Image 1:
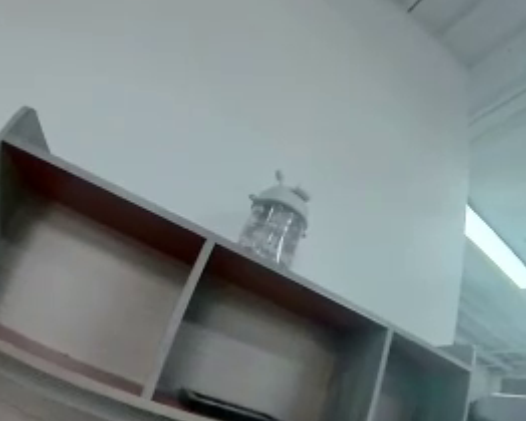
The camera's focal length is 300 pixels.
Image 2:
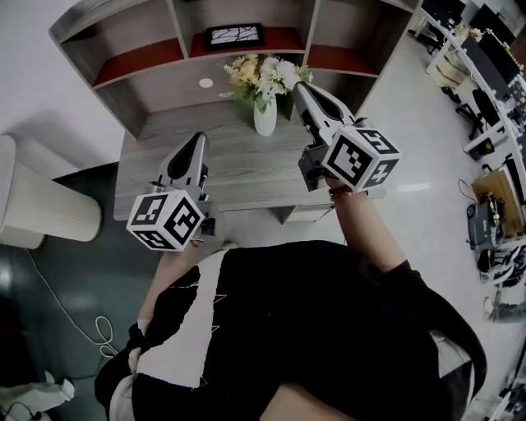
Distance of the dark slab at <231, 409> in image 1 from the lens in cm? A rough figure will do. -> approximately 33 cm
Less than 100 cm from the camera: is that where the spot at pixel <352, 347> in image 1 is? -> yes
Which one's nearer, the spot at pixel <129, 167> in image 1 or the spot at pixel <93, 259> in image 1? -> the spot at pixel <93, 259> in image 1
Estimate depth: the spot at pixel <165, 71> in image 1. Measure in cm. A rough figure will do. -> approximately 67 cm
